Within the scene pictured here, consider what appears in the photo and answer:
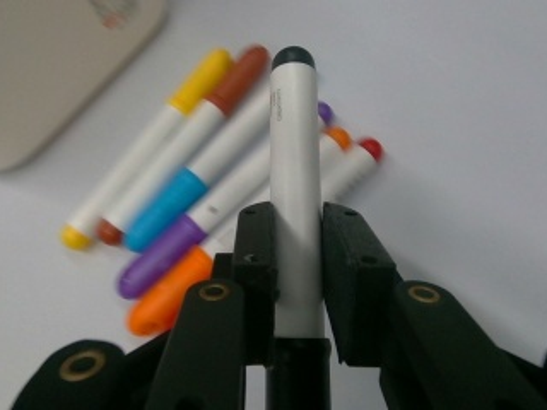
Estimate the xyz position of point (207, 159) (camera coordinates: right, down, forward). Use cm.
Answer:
(-3.3, -2.3, 18.7)

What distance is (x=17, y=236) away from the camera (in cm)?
19.7

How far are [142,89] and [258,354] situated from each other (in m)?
0.196

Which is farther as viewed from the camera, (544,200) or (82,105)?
(82,105)

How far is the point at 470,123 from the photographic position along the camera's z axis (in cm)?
19.1

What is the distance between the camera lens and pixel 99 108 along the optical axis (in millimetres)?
223

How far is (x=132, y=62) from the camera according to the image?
9.22 inches

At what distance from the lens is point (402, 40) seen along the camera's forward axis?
0.216 m

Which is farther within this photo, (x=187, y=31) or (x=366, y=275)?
(x=187, y=31)

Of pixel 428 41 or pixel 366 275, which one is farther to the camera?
pixel 428 41

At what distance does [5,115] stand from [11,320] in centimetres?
10.4

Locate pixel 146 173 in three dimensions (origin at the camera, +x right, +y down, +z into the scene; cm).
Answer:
(-6.5, -1.6, 18.7)

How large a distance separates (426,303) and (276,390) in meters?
0.038

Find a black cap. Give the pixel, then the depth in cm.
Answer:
(299, 374), 8.1 cm

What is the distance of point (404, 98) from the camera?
0.201 m

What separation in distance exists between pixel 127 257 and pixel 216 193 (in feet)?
0.186

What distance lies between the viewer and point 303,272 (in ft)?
0.298

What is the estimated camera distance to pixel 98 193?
0.185 m
